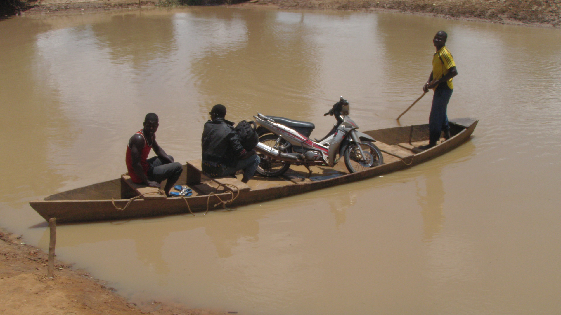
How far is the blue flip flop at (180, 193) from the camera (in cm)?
537.1
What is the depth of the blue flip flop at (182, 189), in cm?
549.2
